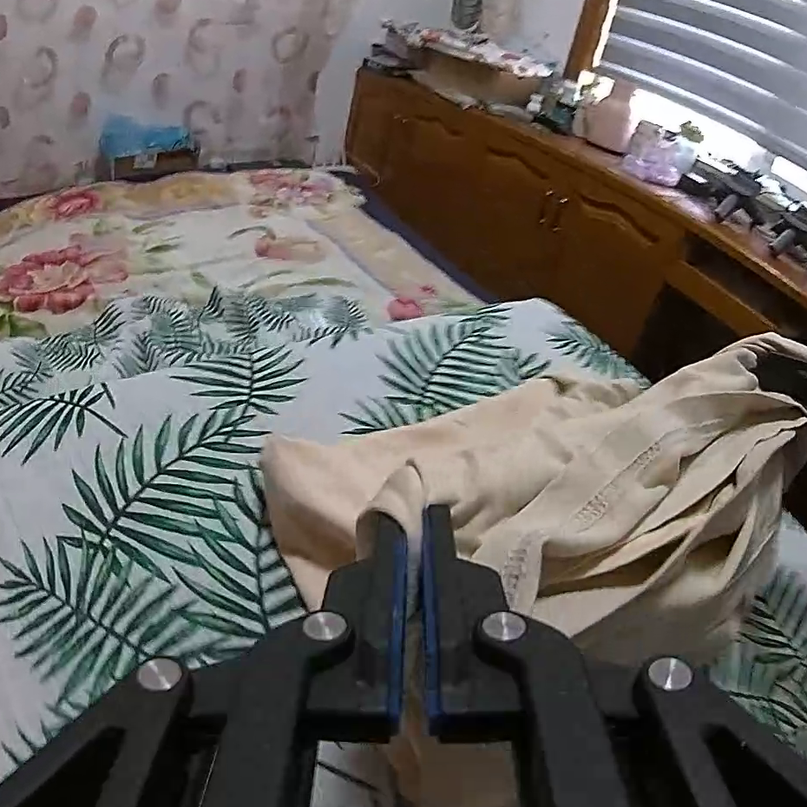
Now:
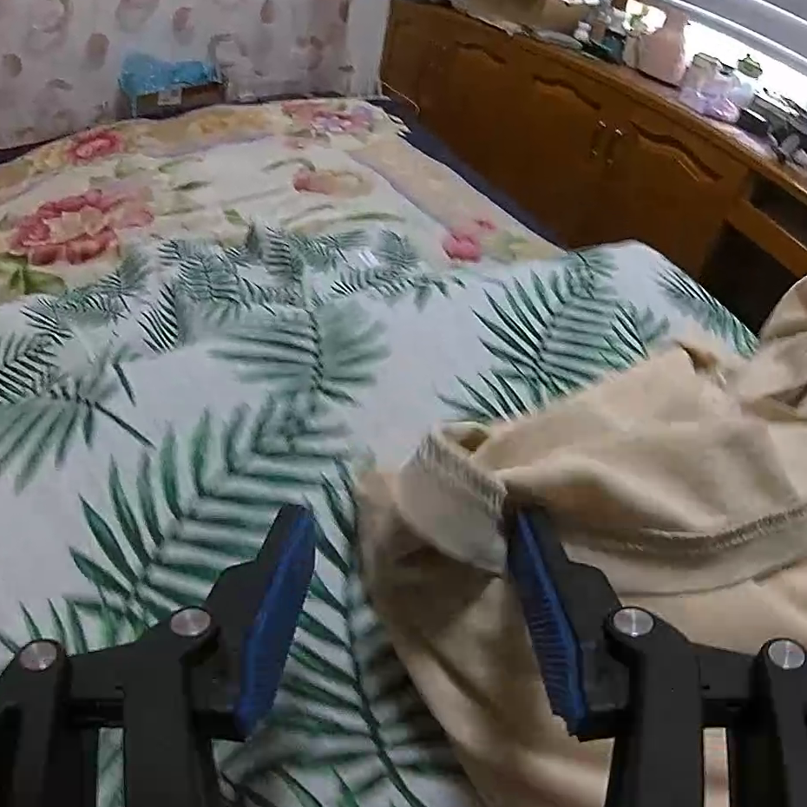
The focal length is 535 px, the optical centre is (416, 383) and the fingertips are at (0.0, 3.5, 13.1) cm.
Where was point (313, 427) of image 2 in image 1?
[243, 429]
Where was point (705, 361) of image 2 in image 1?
[567, 387]
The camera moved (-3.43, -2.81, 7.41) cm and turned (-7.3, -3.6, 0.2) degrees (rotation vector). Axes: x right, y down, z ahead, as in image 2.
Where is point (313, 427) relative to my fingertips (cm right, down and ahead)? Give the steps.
Same point in image 1: (243, 429)
Lens distortion: small
With the camera's turn undone = (243, 429) rotated by (7.3, 3.6, -0.2) degrees = (280, 361)
Shift in y = 361 - 427 = -66 px
Pixels from centre = 361 - 383 = -22 px
Depth = (focal length * move down - pixels from centre * move ahead) / shift = (535 * (-2.81) - (-22) * 7.41) / (-66) = (-1503.35 - (-163.02)) / (-66) = -1340.33 / (-66) = 20.3 cm
Right of the camera = (x - centre x) * depth / focal length = (313 - 416) * 20.3 / 535 = -3.9 cm
Down from the camera = (y - centre y) * depth / focal length = (427 - 383) * 20.3 / 535 = 1.7 cm
Offset = (right, down, depth) - fingertips = (-3.9, 1.7, 20.3) - (0.0, 3.5, 13.1) = (-3.9, -1.8, 7.2) cm
Between the fingers? no
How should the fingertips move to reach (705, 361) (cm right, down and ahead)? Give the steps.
Same point in image 1: (567, 387)
Lens distortion: too large to triangulate
Estimated depth: about 25.0 cm
Right of the camera: about 15.1 cm
Down from the camera: about -1.1 cm
Offset = (right, down, depth) - fingertips = (15.1, -1.1, 25.0) - (0.0, 3.5, 13.1) = (15.1, -4.6, 11.9) cm
Between the fingers? no
